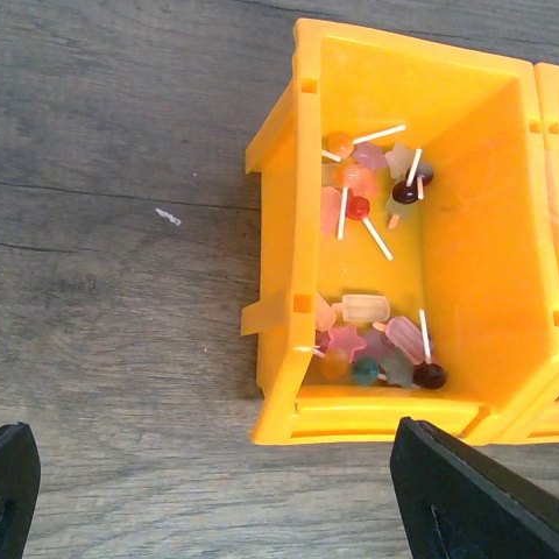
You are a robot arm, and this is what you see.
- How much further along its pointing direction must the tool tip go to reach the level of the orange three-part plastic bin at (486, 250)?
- 5.3 in.
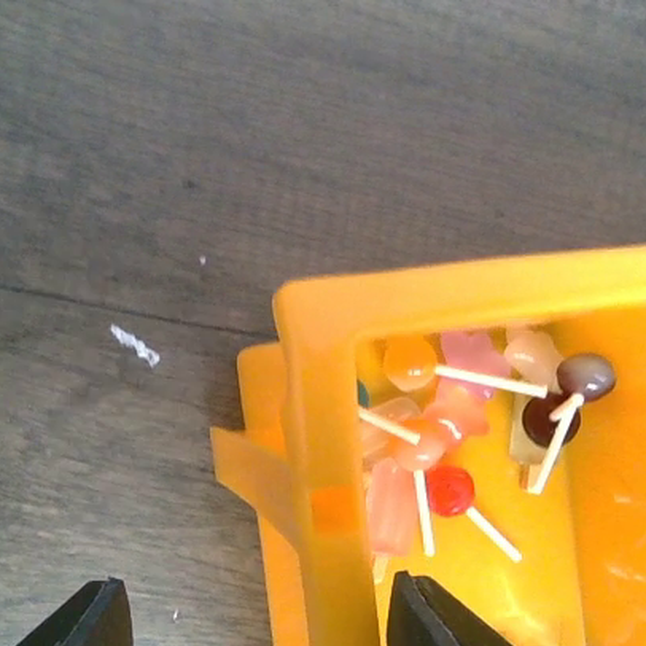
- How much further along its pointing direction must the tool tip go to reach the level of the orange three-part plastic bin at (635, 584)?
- 2.4 in.
